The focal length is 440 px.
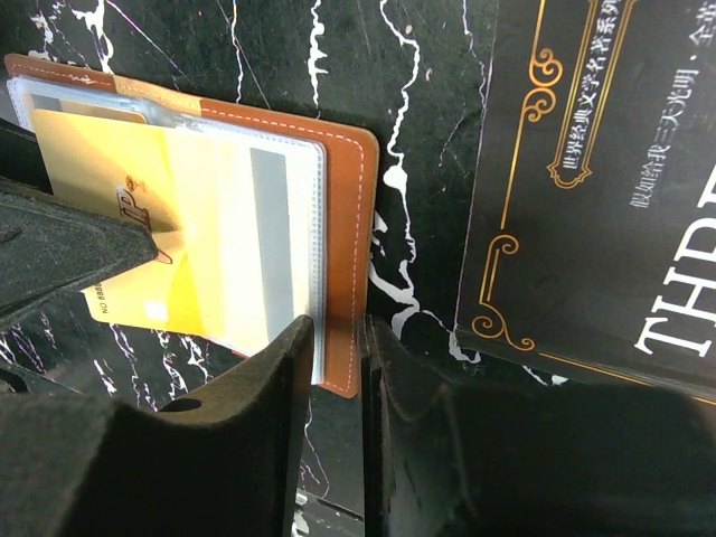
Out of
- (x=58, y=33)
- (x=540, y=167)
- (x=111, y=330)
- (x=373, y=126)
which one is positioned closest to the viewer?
(x=540, y=167)

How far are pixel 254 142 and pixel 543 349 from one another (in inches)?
3.87

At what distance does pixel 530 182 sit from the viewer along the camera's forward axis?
9.7cm

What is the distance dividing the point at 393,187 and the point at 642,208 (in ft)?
0.198

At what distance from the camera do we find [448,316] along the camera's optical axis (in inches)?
5.37

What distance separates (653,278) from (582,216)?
21 mm

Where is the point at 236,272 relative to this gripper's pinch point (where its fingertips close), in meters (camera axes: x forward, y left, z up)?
(0.006, 0.035, 0.017)

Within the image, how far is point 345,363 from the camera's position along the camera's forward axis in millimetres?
160

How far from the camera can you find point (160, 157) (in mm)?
138

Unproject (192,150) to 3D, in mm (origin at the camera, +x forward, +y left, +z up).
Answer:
(135, 51, 38)

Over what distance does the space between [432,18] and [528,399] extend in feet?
0.307

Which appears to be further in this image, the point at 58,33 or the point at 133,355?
the point at 133,355

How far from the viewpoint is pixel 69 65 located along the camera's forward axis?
0.504ft

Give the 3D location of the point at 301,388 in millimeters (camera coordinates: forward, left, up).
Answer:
(117, 15, -31)

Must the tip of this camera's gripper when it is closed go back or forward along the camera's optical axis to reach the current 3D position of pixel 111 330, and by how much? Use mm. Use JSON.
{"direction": "forward", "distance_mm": 94}

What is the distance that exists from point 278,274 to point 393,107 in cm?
6.6

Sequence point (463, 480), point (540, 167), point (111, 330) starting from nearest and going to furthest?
point (463, 480) < point (540, 167) < point (111, 330)

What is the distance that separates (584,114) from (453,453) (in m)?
0.074

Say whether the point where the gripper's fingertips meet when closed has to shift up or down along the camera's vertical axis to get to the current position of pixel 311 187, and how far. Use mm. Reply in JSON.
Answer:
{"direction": "up", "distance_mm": 41}

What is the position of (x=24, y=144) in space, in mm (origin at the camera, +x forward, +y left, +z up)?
(138, 106, 41)

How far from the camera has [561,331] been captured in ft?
0.364

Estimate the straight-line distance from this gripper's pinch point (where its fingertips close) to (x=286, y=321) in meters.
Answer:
0.019

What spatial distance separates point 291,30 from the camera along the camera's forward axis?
115 millimetres

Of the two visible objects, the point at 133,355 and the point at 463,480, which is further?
the point at 133,355

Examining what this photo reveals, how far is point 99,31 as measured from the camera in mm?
144

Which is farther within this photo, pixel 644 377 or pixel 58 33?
pixel 58 33

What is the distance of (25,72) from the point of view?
6.31 inches
